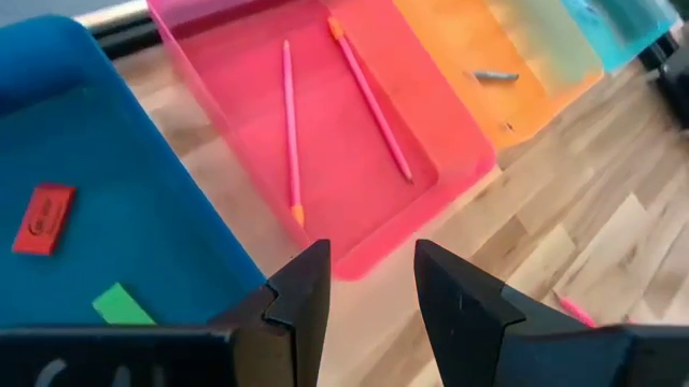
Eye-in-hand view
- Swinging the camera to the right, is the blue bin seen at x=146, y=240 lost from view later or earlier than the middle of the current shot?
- earlier
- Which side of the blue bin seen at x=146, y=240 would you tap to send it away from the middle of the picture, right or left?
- right
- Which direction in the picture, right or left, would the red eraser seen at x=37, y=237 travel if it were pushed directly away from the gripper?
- left
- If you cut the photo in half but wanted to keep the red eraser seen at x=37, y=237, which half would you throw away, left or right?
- right
